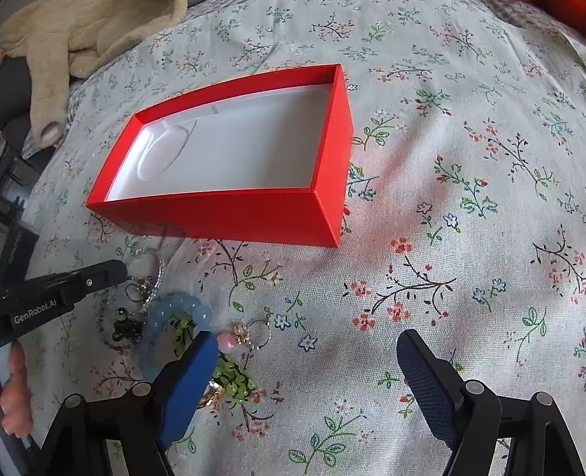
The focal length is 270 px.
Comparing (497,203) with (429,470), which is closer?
(429,470)

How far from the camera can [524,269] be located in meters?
0.112

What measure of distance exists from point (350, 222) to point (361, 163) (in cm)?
4.3

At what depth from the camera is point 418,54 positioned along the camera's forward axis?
227mm

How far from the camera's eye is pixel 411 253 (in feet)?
0.432

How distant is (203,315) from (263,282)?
4.0cm

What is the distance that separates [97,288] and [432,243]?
22.5 centimetres

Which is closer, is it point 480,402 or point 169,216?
point 480,402

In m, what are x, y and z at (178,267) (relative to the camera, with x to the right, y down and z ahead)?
(-0.077, 0.019, 0.170)

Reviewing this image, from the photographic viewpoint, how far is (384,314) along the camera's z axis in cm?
12.8

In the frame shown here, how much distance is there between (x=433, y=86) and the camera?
0.591 ft

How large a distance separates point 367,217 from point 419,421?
11.8 cm

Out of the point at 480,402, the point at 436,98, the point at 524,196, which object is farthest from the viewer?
the point at 436,98

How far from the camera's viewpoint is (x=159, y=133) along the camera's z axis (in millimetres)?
192

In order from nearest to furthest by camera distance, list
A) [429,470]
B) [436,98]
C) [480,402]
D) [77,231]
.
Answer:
[480,402]
[429,470]
[436,98]
[77,231]

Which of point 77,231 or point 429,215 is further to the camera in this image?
point 77,231

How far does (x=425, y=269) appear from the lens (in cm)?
12.9

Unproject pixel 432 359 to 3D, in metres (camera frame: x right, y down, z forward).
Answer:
(0.048, 0.042, 0.078)

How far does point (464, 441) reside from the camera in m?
0.042

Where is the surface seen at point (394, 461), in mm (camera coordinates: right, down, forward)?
(49, 110, 93)

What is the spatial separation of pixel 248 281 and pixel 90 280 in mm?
122

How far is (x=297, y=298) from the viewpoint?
0.455ft

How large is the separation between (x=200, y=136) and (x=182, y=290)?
10.5 centimetres
